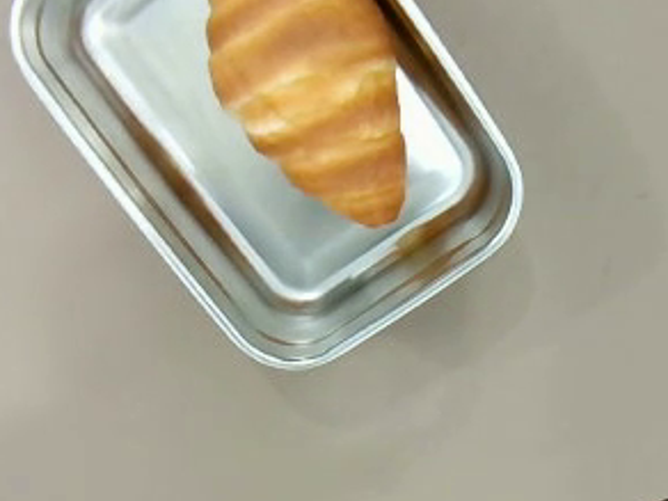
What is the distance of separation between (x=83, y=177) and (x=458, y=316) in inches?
7.02

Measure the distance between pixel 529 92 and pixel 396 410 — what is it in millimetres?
157

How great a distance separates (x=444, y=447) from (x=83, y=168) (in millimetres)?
212

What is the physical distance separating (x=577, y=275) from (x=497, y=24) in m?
0.117

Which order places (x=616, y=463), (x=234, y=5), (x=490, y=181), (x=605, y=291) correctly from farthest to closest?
(x=616, y=463), (x=605, y=291), (x=490, y=181), (x=234, y=5)

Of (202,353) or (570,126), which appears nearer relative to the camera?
(570,126)

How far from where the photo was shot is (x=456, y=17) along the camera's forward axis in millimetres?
332

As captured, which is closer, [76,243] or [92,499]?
[76,243]

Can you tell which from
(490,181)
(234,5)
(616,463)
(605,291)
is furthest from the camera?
(616,463)

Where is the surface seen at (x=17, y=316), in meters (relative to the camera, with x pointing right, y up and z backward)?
(-0.151, -0.028, -0.375)

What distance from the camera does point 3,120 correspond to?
35.0 centimetres

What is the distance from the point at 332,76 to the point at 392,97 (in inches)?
0.95

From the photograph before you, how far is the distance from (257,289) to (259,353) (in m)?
0.047

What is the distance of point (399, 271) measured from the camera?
1.136 ft

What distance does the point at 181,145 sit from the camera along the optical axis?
0.351m

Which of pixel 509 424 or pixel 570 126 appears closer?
pixel 570 126

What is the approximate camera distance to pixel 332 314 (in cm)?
36.0

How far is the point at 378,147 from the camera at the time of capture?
312 millimetres

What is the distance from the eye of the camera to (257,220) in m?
0.359

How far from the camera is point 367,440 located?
385 mm

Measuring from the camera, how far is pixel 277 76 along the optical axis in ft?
0.978

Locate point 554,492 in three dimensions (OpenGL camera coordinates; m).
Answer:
(0.111, -0.120, -0.391)

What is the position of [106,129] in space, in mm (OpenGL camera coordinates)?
(-96, 53, -340)
